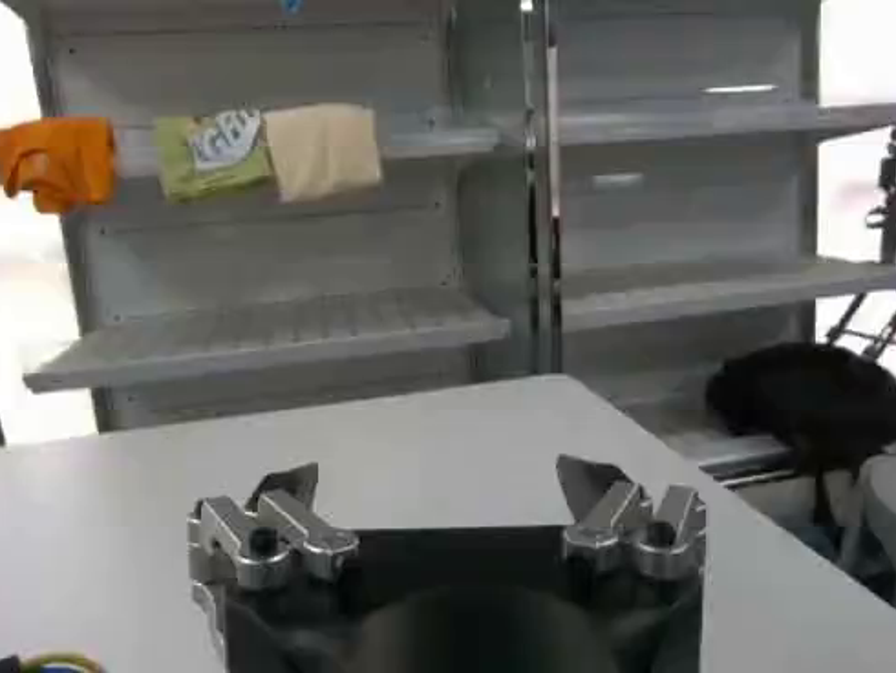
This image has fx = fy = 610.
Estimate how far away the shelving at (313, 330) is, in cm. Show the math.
Real span: about 86.7 cm
Opposite edges: (51, 360), (483, 311)
Span in pixels = sqrt((483 - 51)^2 + (360 - 311)^2) = 435 px
Depth = focal length * real span / span in pixels = 610 * 86.7 / 435 = 121.6 cm
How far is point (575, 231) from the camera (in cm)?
157.7
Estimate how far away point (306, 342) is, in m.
1.149
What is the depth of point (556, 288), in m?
1.108
